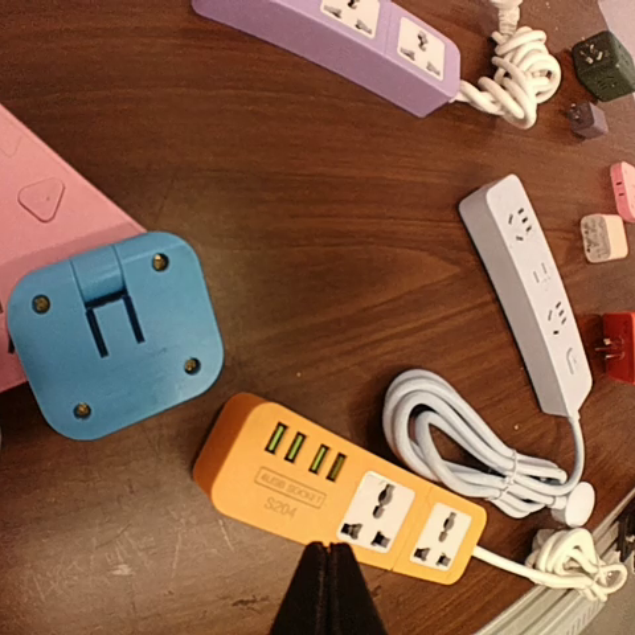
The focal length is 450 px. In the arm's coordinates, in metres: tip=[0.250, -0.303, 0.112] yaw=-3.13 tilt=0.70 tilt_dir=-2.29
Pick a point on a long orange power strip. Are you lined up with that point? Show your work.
Long orange power strip: at (339, 490)
Where the gripper would land, going straight down: (229, 483)
Gap right in the picture ≈ 0.048 m
Gap up in the picture ≈ -0.009 m
Picture right, in the arm's axes = (cos(yaw), sin(yaw)) = (cos(-3.13), sin(-3.13)) = (-1.000, -0.012)
Picture up, in the arm's axes = (-sin(yaw), cos(yaw)) = (0.012, -1.000)
Move = gap right * picture right + gap up * picture up = 0.048 * (-1.000, -0.012) + (-0.009) * (0.012, -1.000) = (-0.048, 0.008) m
Goal = tip + move = (0.250, -0.303) + (-0.048, 0.008) = (0.202, -0.295) m
Length of the move = sqrt((-0.048)^2 + 0.008^2) = 0.049 m
Lined up (within 0.02 m)? 0.049 >= 0.02, so no
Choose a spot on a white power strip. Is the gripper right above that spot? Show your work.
White power strip: at (527, 285)
Where the gripper would land, going straight down: (229, 483)
Gap right in the picture ≈ 0.185 m
Gap up in the picture ≈ 0.095 m
Picture right, in the arm's axes = (cos(yaw), sin(yaw)) = (cos(-3.13), sin(-3.13)) = (-1.000, -0.012)
Picture up, in the arm's axes = (-sin(yaw), cos(yaw)) = (0.012, -1.000)
Move = gap right * picture right + gap up * picture up = 0.185 * (-1.000, -0.012) + 0.095 * (0.012, -1.000) = (-0.184, -0.097) m
Goal = tip + move = (0.250, -0.303) + (-0.184, -0.097) = (0.066, -0.400) m
Length of the move = sqrt((-0.184)^2 + (-0.097)^2) = 0.208 m
Lined up (within 0.02 m)? 0.208 >= 0.02, so no
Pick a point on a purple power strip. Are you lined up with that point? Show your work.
Purple power strip: at (339, 33)
Where the gripper would land, going straight down: (229, 483)
Gap right in the picture ≈ 0.045 m
Gap up in the picture ≈ 0.212 m
Picture right, in the arm's axes = (cos(yaw), sin(yaw)) = (cos(-3.13), sin(-3.13)) = (-1.000, -0.012)
Picture up, in the arm's axes = (-sin(yaw), cos(yaw)) = (0.012, -1.000)
Move = gap right * picture right + gap up * picture up = 0.045 * (-1.000, -0.012) + 0.212 * (0.012, -1.000) = (-0.042, -0.213) m
Goal = tip + move = (0.250, -0.303) + (-0.042, -0.213) = (0.208, -0.516) m
Length of the move = sqrt((-0.042)^2 + (-0.213)^2) = 0.217 m
Lined up (within 0.02 m)? 0.217 >= 0.02, so no
